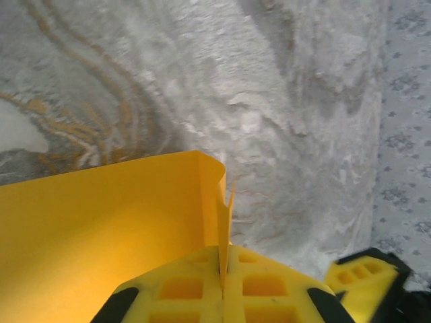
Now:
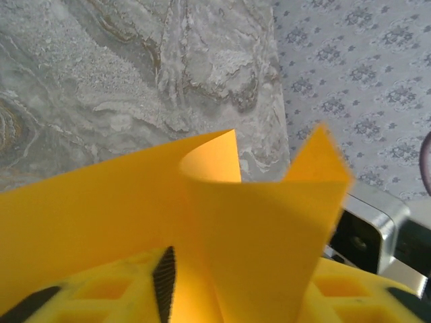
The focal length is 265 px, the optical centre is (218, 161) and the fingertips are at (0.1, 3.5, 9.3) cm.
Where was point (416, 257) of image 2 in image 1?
out of view
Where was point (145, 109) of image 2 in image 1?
[274, 105]
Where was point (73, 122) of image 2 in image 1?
[206, 120]
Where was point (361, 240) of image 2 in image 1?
out of view
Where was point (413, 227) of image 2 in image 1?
out of view
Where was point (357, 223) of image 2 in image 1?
out of view
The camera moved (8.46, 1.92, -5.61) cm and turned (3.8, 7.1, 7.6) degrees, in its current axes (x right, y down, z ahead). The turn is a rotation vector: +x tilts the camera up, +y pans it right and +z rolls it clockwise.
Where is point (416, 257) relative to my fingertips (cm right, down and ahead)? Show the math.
Same point in image 1: out of view, so can't triangulate
Depth ≈ 12.2 cm
Right of the camera = (x - centre x) × depth / focal length = (416 - 218) × 12.2 / 265 = 9.1 cm
Down from the camera = (y - centre y) × depth / focal length = (257 - 161) × 12.2 / 265 = 4.4 cm
Offset = (right, down, depth) - fingertips = (9.1, 4.4, 12.2) - (0.1, 3.5, 9.3) = (9.0, 0.9, 2.9) cm
Would the fingertips close on that exact spot? no
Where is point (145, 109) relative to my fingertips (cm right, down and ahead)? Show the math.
Same point in image 1: (274, 105)
Lens distortion: small
With the camera's turn undone = (274, 105) rotated by (-3.8, -7.1, -7.6) degrees = (234, 119)
Shift in x = 234 - 145 = 89 px
Pixels from centre = 234 - 218 = 16 px
Depth = (focal length × move right - pixels from centre × move ahead) / shift = (265 × 8.46 - 16 × (-5.61)) / 89 = (2241.9 - (-89.76)) / 89 = 2331.66 / 89 = 26.2 cm
Right of the camera = (x - centre x) × depth / focal length = (145 - 218) × 26.2 / 265 = -7.2 cm
Down from the camera = (y - centre y) × depth / focal length = (109 - 161) × 26.2 / 265 = -5.1 cm
Offset = (right, down, depth) - fingertips = (-7.2, -5.1, 26.2) - (0.1, 3.5, 9.3) = (-7.3, -8.6, 16.9) cm
Would the fingertips close on that exact spot? no
